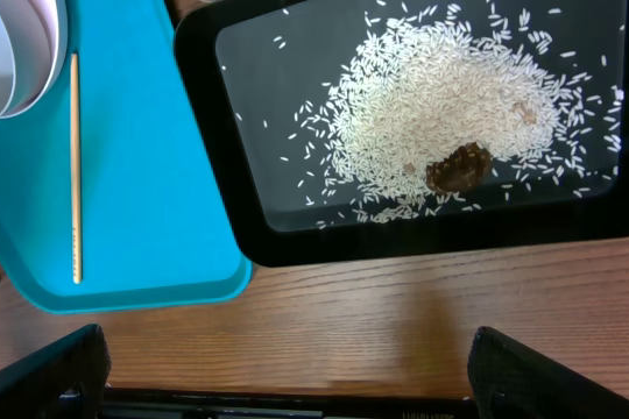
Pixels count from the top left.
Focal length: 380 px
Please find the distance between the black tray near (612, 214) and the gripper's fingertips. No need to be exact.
Approximately 26 cm.

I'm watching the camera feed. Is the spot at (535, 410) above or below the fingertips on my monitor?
Below.

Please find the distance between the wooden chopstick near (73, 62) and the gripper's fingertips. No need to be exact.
Approximately 31 cm.

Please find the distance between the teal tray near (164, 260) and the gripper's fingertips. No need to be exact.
Approximately 30 cm.

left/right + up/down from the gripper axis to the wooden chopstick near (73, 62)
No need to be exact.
17 cm left, 5 cm up.

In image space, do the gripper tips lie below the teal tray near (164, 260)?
Yes.

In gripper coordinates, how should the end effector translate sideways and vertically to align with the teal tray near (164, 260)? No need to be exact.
12 cm left, 13 cm down.

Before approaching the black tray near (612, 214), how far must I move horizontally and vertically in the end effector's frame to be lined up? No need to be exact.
21 cm right, 3 cm down.

